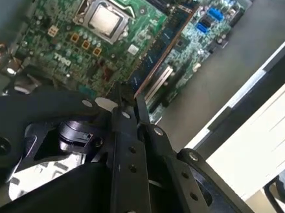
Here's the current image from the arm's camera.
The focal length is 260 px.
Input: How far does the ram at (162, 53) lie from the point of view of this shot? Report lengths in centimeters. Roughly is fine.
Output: 15 centimeters
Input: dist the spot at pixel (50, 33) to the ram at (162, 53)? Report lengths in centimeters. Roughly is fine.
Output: 25 centimeters
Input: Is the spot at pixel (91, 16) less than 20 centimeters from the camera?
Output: no
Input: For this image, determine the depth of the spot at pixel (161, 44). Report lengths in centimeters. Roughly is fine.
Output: 16 centimeters
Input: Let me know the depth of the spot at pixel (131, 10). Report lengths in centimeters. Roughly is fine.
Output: 35 centimeters
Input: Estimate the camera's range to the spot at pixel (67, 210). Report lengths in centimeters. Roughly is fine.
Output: 6 centimeters
